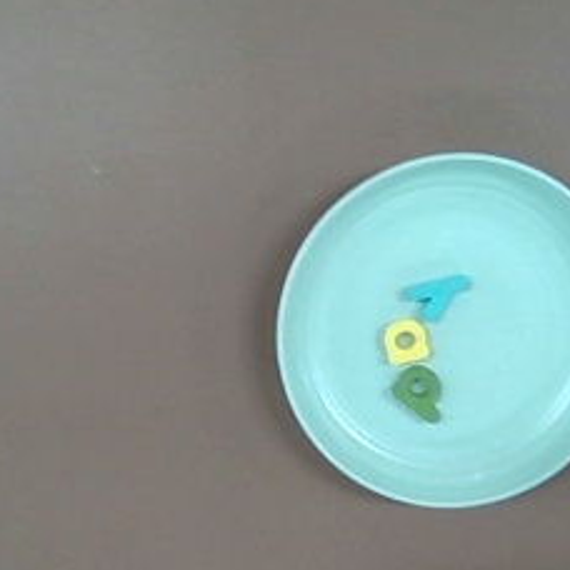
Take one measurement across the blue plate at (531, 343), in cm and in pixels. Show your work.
Physical size ~ 19.8 cm
Edges: (456, 156), (456, 506)
Apparent size = 506 - 156 = 350 px
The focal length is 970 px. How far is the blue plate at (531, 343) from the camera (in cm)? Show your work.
Distance from the camera = focal length * physical size / apparent size = 970 * 19.8 / 350 = 54.9 cm
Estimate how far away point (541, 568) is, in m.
0.60
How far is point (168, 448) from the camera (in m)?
0.59
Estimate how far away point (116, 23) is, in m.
0.53
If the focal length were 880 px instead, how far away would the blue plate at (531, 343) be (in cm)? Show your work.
Distance from the camera = focal length * physical size / apparent size = 880 * 19.8 / 350 = 49.8 cm
